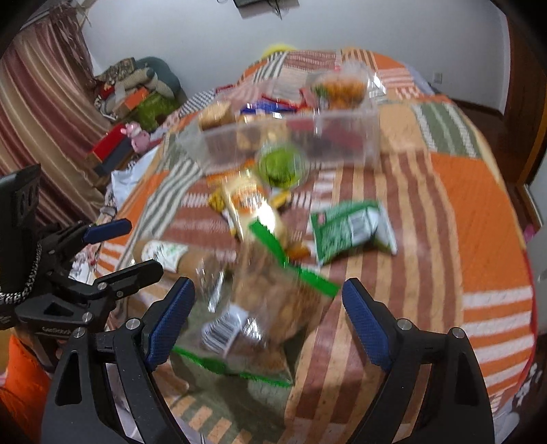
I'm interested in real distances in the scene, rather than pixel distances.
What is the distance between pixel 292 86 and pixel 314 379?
0.64m

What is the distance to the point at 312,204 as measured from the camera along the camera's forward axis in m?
0.19

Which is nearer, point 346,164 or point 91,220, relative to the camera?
point 346,164

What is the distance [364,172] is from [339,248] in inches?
4.34

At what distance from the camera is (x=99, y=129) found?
1233mm

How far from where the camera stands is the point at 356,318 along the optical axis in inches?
3.49

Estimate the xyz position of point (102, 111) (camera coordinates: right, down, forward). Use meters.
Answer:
(-1.473, -1.038, 1.238)

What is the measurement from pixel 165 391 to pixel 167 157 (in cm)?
43.1

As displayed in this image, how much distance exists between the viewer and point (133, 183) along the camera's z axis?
0.70 meters

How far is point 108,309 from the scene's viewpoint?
0.10m

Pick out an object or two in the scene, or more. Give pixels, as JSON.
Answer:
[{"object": "clear cookie bag", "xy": [274, 307]}]

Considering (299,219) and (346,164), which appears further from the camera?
(346,164)

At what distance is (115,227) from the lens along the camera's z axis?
0.18 meters

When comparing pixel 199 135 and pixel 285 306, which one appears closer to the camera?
pixel 285 306

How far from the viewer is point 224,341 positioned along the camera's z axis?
96 millimetres

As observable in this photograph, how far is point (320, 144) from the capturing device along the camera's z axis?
205 millimetres

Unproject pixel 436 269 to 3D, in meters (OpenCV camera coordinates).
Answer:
(0.130, 0.032, 0.121)

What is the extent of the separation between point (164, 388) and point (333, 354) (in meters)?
0.14
